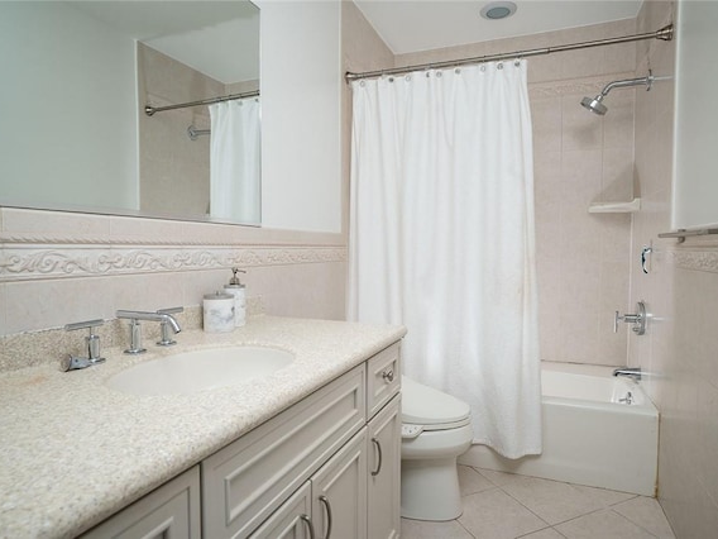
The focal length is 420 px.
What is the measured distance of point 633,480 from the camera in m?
1.84

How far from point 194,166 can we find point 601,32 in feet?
8.31

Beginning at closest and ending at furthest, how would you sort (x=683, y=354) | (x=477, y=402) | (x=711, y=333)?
1. (x=711, y=333)
2. (x=683, y=354)
3. (x=477, y=402)

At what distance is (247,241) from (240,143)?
34 cm

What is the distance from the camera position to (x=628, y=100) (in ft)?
8.02

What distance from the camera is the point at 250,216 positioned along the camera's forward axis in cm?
152

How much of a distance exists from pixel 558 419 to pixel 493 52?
225cm

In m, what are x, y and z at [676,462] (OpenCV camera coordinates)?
(1.22, 0.74, 1.57)

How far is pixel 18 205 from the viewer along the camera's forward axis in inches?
33.2

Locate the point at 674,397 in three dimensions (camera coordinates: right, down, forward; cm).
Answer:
(124, 51, 161)

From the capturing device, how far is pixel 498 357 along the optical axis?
191 centimetres

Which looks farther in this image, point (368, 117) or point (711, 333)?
point (368, 117)

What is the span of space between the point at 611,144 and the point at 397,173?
1.43m

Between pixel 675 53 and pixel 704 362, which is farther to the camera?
pixel 675 53

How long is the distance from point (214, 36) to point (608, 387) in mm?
2516

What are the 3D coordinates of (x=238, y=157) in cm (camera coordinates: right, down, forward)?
(-42, -39, 148)

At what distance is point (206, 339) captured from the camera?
1136 millimetres

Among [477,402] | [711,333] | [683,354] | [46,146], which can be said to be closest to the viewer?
[46,146]

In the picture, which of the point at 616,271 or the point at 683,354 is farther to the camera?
the point at 616,271

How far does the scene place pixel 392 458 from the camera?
133 cm

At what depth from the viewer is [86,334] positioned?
0.95 metres

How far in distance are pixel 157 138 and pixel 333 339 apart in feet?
2.40

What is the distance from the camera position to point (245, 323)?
1371 millimetres
